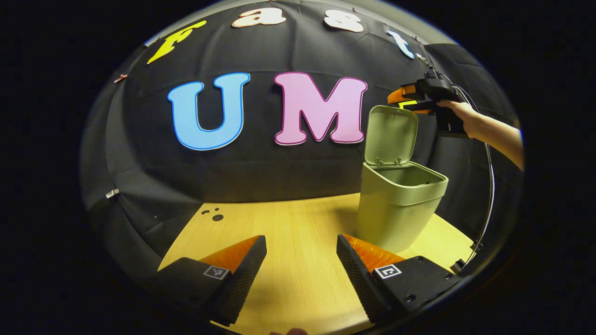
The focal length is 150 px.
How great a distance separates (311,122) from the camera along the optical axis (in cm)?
38.3

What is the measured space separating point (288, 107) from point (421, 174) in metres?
0.422

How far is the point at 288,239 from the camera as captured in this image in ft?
1.336

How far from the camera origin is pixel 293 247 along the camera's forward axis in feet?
1.233

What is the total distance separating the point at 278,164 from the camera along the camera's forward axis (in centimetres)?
46.1

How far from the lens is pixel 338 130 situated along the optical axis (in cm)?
40.1

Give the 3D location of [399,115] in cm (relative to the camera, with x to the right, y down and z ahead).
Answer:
(25.5, -15.4, 28.5)

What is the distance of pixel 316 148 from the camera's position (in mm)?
448

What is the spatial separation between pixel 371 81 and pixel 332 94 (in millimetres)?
146

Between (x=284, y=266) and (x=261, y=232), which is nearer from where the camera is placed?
(x=284, y=266)

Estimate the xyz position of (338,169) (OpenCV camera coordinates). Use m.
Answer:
(0.145, -0.001, 0.511)

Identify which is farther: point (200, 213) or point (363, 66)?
point (200, 213)

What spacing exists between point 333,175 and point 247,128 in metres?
0.340

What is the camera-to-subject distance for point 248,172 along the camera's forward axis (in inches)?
18.30

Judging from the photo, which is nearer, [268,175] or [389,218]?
[389,218]

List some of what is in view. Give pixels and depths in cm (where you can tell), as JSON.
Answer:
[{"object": "green desktop bin", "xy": [396, 204], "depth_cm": 21.9}, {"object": "thin cable", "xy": [491, 185]}, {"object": "wooden table", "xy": [288, 232], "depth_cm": 43.2}]

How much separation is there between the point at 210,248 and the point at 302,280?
0.296 meters

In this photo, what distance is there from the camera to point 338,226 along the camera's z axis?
0.447 m
